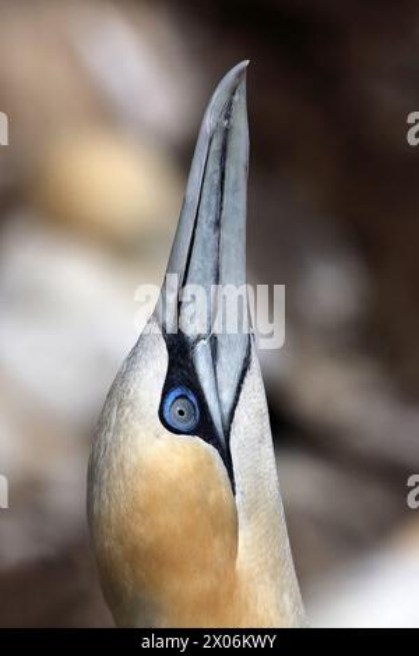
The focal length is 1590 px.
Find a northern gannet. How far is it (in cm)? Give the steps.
Location: (193, 430)
Edges: (185, 623), (231, 70)
Size in the image = sqrt((231 - 185)^2 + (623 - 70)^2) = 555 px
True size: about 19.5 cm
Depth = focal length * true size / size in the image = 1590 * 19.5 / 555 = 55.9 cm
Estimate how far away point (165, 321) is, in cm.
56.1
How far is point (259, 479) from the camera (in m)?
0.574
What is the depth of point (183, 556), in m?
0.553
